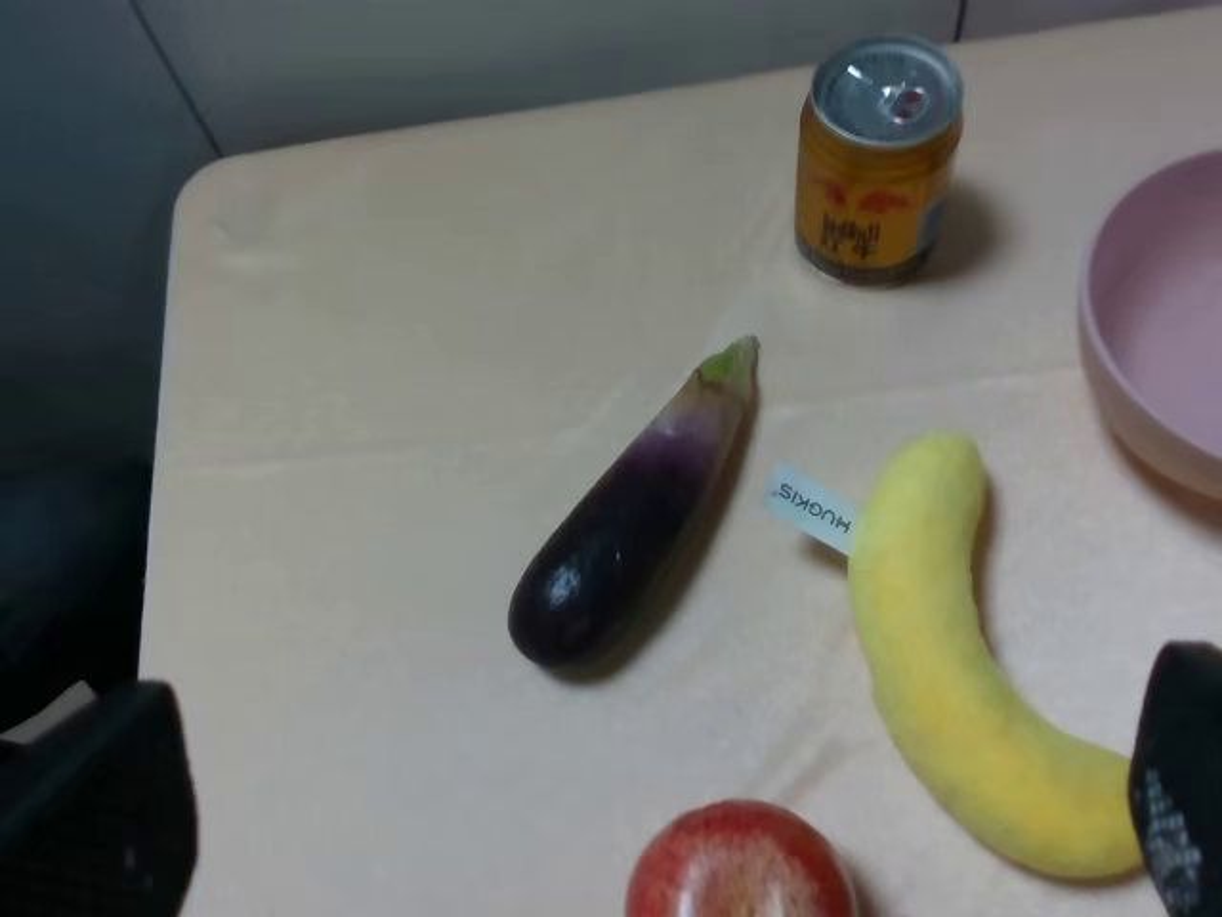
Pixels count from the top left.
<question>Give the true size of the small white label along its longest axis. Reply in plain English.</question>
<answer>It measures roughly 34 mm.</answer>
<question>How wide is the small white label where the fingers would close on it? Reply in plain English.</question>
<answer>It's about 18 mm across.</answer>
